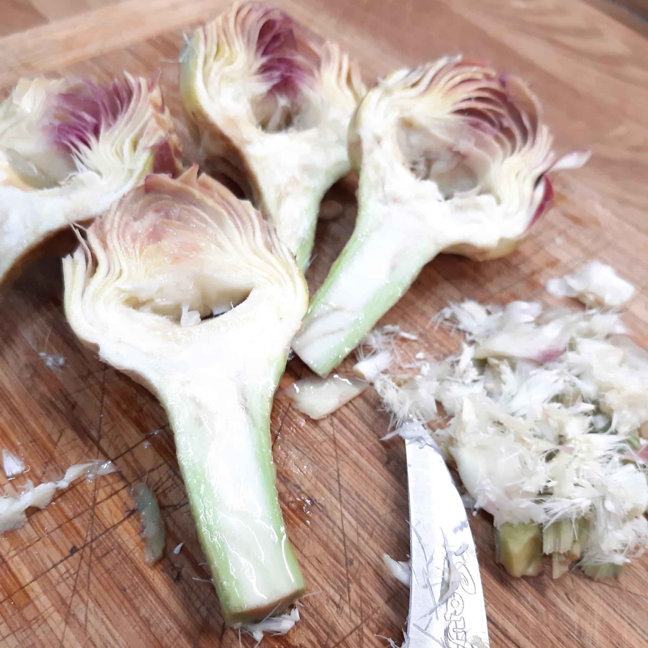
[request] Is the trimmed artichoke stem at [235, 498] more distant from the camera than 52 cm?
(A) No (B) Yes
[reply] (A) No
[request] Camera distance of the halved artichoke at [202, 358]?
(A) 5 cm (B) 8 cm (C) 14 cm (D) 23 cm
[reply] (D) 23 cm
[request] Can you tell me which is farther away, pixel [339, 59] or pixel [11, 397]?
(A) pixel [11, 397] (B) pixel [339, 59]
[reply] (B) pixel [339, 59]
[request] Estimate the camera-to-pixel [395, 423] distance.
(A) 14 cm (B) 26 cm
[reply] (B) 26 cm
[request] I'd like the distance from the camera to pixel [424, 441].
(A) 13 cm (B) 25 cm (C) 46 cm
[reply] (B) 25 cm
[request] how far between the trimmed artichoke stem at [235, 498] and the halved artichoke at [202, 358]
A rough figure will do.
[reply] 4 cm
